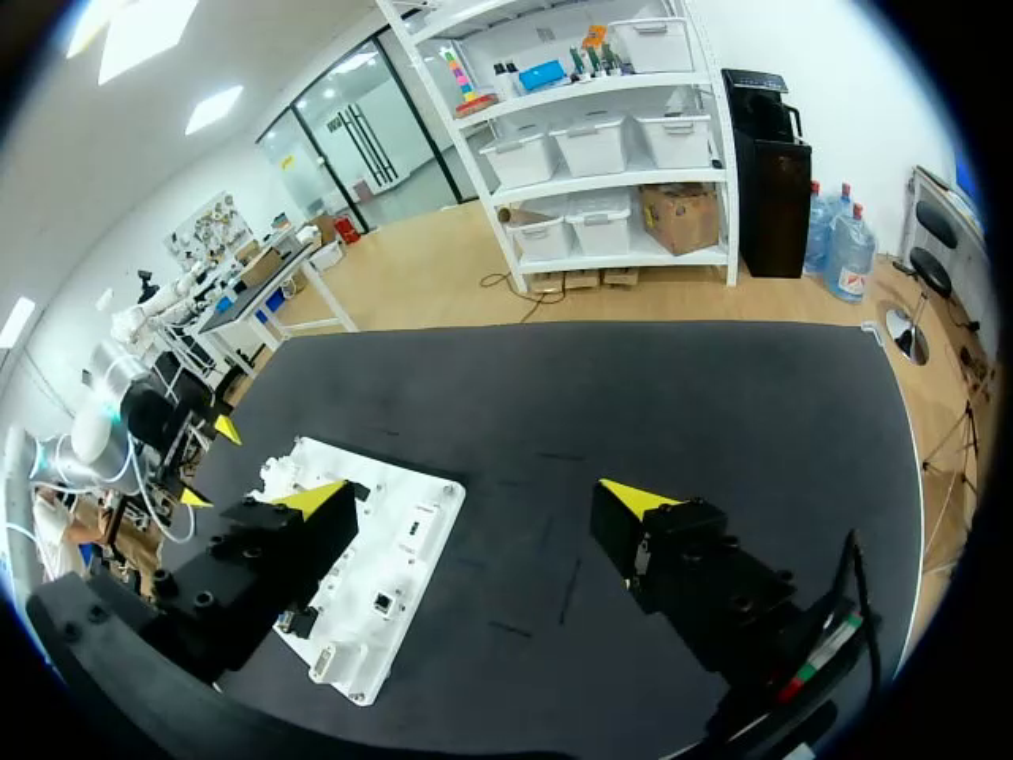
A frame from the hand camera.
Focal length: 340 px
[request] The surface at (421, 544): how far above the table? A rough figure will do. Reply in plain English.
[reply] Its height is 26 mm.
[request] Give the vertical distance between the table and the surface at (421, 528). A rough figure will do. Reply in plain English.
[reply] Its height is 26 mm.
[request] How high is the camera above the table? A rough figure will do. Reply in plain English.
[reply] The camera is at 272 mm.
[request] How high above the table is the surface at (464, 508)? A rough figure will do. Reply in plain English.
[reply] Its height is 0 mm.
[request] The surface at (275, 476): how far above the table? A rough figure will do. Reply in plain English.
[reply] Its height is 36 mm.
